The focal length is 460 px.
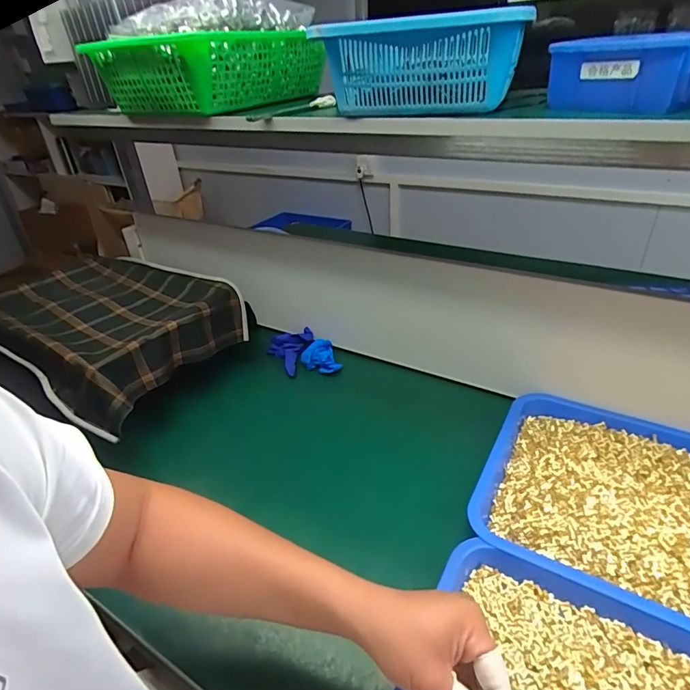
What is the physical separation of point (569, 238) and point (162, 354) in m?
1.89

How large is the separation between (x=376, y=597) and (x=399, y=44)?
0.52 m

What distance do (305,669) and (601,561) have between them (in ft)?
1.10

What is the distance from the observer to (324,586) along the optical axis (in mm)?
375

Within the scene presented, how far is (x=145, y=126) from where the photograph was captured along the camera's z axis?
2.334 ft

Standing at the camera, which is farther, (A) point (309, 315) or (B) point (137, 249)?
(B) point (137, 249)

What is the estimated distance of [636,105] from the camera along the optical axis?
1.445 ft

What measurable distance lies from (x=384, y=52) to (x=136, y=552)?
1.731 feet

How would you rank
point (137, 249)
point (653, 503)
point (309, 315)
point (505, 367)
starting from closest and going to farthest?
point (653, 503) < point (505, 367) < point (309, 315) < point (137, 249)

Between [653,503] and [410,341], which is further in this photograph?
[410,341]

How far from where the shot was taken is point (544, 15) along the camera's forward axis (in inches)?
89.39

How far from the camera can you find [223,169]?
2.51 metres

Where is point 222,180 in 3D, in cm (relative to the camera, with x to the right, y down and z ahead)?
(-70.7, -95.1, 261.5)

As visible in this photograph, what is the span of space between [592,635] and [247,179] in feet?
8.36

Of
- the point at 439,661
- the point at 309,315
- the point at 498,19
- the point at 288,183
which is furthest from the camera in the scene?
the point at 288,183

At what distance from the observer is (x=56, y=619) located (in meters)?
0.25

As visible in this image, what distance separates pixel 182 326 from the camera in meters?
0.74

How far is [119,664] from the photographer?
31.7cm

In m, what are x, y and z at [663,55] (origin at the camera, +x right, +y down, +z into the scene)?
(0.281, -0.256, 0.405)

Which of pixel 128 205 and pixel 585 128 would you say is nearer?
pixel 585 128

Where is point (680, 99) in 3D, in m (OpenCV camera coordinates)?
(0.313, -0.229, 0.429)

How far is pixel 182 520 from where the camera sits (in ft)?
1.29

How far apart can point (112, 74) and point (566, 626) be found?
35.13 inches
